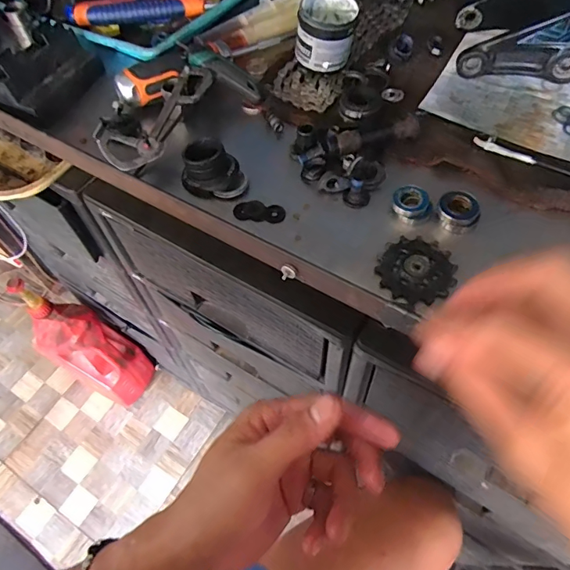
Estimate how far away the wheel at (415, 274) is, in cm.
31.7
